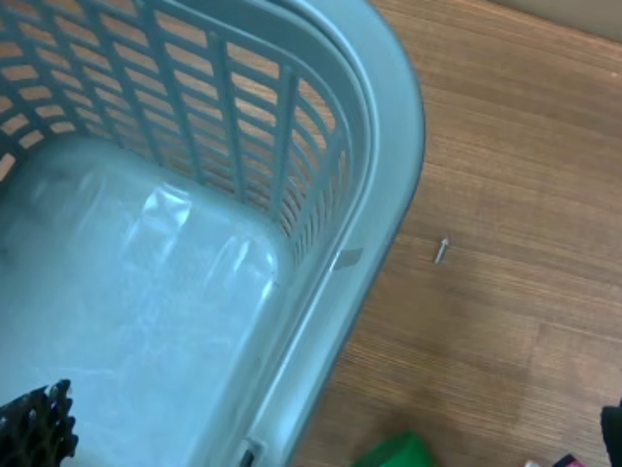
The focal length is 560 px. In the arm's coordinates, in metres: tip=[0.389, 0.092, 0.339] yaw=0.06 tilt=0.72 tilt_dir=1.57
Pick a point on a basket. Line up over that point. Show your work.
Basket: pixel (371, 120)
Where the gripper would land: (320, 400)
Error right in the picture ≈ 0.016 m
Error up in the picture ≈ 0.091 m
Picture right, in the arm's axes = (cos(yaw), sin(yaw)) = (cos(0.06), sin(0.06)) = (0.998, 0.060)
Picture up, in the arm's axes = (-sin(yaw), cos(yaw)) = (-0.060, 0.998)
Move = error right * picture right + error up * picture up = 0.016 * (0.998, 0.060) + 0.091 * (-0.060, 0.998) = (0.011, 0.092) m
Target = tip + move = (0.389, 0.092) + (0.011, 0.092) = (0.400, 0.184) m
Length of the move = sqrt(0.011^2 + 0.092^2) = 0.093 m
Lined up to begin with (within 0.02 m)? 0.093 >= 0.02, so no
